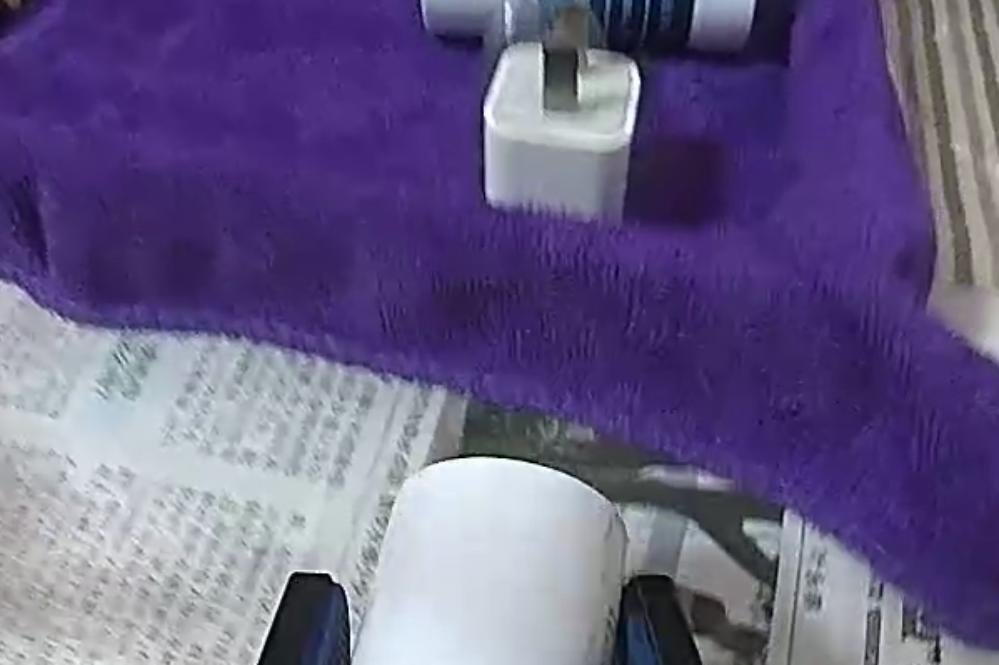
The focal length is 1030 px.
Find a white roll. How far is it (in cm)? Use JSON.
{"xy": [491, 620], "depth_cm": 10.4}
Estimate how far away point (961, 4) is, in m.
0.263
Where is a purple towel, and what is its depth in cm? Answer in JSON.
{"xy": [704, 319], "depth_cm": 14.8}
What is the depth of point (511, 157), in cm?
17.7
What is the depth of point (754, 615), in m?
0.151
